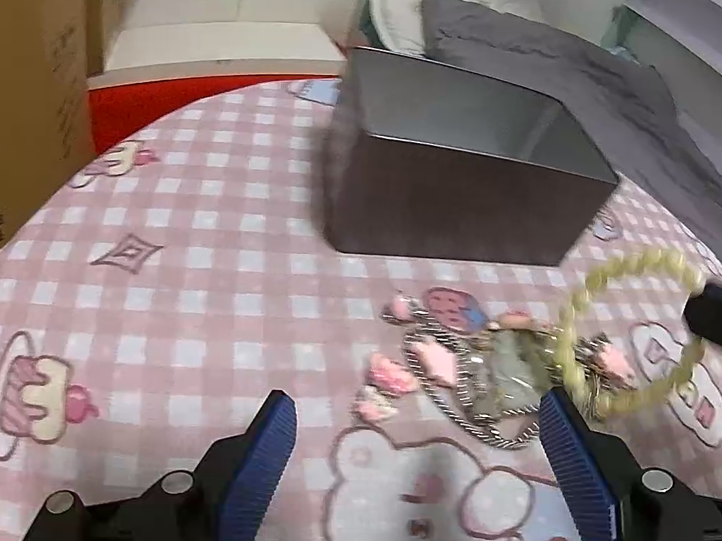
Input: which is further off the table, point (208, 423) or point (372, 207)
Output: point (372, 207)
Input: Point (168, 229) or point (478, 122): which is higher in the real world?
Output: point (478, 122)
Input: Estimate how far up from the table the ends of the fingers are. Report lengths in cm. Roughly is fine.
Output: 4 centimeters
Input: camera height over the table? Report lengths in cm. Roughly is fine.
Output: 15 centimeters
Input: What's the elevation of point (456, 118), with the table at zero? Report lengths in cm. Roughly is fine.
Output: 3 centimeters
